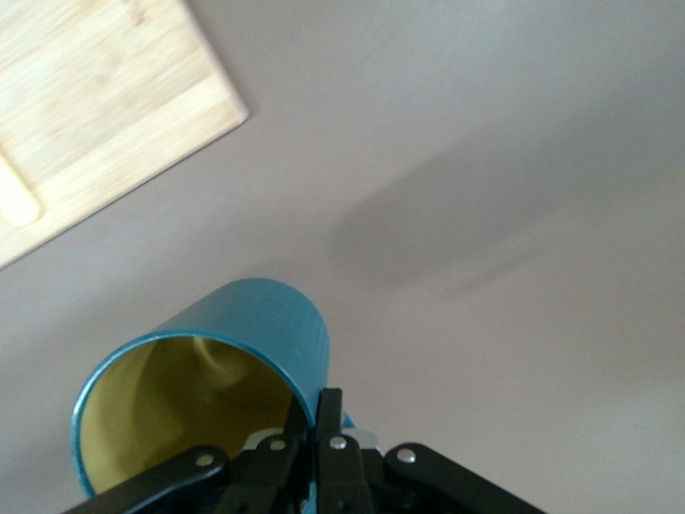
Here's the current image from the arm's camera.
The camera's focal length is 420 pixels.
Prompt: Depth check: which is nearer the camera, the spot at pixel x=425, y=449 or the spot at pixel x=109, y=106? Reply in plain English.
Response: Comparing the spot at pixel x=425, y=449 and the spot at pixel x=109, y=106, the smaller distance from the camera belongs to the spot at pixel x=425, y=449.

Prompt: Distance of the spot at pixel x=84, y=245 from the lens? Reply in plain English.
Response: From where the picture was taken, the spot at pixel x=84, y=245 is about 34.0 centimeters away.

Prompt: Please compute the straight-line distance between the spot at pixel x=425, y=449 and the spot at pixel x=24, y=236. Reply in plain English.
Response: The direct distance between the spot at pixel x=425, y=449 and the spot at pixel x=24, y=236 works out to 35.1 centimeters.

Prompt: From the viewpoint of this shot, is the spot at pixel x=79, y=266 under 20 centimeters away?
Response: No.

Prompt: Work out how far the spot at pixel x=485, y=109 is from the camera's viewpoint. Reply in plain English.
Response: Measured from the camera, the spot at pixel x=485, y=109 is 30.6 centimeters away.

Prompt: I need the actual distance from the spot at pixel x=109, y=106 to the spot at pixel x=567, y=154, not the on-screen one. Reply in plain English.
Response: The Euclidean distance from the spot at pixel x=109, y=106 to the spot at pixel x=567, y=154 measures 34.4 centimeters.

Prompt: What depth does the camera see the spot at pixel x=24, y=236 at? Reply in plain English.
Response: The spot at pixel x=24, y=236 appears at a camera distance of 32.1 centimeters.

